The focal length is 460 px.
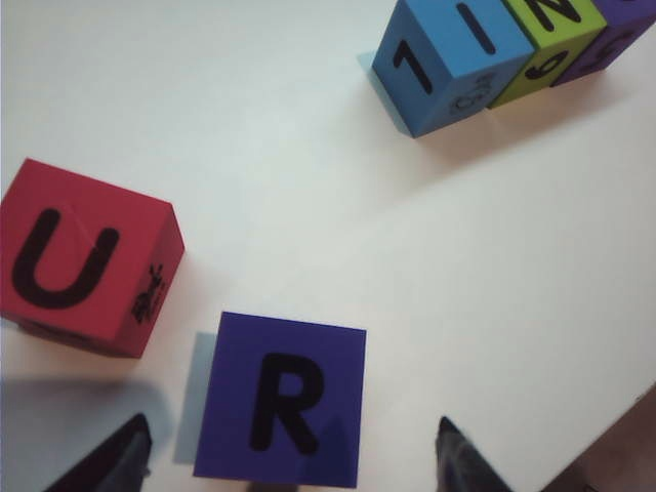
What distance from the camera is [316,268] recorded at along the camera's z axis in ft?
0.724

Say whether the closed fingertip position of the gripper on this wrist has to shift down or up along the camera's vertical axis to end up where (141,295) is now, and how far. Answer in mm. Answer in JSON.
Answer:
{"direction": "up", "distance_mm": 21}

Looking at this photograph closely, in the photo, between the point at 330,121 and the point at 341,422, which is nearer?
the point at 341,422

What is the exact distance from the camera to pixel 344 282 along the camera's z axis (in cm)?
22.1

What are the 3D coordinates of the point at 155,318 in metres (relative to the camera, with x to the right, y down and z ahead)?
(-0.075, 0.029, 0.194)

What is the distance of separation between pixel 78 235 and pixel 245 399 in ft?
0.253

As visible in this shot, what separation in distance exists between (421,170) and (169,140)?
5.11 inches

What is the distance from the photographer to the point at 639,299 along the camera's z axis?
0.252 metres

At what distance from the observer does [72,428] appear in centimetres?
17.9

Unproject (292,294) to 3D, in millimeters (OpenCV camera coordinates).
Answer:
(-20, 22, 214)

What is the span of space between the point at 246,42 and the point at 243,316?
0.168 metres

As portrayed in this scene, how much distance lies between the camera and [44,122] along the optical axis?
217 mm

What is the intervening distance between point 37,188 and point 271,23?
16.3cm

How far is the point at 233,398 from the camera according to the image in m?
0.148

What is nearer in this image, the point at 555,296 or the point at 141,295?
the point at 141,295

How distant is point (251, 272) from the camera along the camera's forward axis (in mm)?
214

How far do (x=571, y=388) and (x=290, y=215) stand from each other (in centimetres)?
16.0

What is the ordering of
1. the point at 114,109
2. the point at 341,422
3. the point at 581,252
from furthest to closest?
1. the point at 581,252
2. the point at 114,109
3. the point at 341,422

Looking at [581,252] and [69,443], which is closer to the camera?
[69,443]

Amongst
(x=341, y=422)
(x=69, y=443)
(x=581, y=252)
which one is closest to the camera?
(x=341, y=422)

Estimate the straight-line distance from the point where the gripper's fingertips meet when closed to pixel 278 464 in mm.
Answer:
58

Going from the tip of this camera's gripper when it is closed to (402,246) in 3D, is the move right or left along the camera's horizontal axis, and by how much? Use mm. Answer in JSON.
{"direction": "right", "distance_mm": 42}

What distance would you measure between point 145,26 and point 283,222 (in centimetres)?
12.9

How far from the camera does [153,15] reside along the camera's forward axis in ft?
0.813

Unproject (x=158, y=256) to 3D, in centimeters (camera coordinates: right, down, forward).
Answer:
(-6.5, 0.3, 16.9)

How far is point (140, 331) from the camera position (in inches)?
7.03

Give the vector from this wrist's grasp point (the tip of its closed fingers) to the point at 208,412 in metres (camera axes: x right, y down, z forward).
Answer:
(-0.031, 0.014, 0.051)
